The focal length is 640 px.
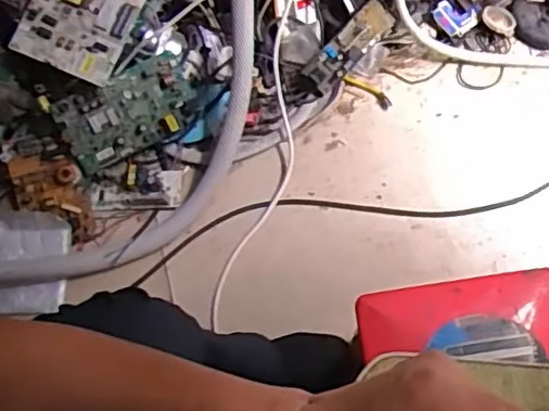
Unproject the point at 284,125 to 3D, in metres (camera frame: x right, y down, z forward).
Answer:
(0.018, -0.138, 1.091)

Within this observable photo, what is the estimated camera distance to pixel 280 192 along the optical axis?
1.057 meters

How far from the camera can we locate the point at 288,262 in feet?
3.387

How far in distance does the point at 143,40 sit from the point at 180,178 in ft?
0.749

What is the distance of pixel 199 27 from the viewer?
1113mm

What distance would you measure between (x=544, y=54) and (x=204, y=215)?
67.0 centimetres

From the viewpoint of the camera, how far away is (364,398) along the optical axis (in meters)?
0.334

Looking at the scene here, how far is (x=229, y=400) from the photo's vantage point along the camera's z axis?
0.364 metres

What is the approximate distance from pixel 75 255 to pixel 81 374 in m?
0.666

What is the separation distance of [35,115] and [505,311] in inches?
31.04

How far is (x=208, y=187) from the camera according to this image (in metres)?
1.060

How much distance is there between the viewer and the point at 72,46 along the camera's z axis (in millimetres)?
964

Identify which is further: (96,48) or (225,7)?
(225,7)

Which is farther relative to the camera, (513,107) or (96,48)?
(513,107)

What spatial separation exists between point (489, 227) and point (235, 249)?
411 millimetres

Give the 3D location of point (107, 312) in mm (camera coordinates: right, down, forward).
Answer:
(-126, 81, 508)

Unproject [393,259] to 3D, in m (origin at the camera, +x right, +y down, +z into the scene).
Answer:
(0.190, 0.086, 1.014)

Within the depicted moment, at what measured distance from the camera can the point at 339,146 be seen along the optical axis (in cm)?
108.9

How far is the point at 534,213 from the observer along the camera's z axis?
3.329 feet

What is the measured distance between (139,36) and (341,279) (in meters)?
0.518
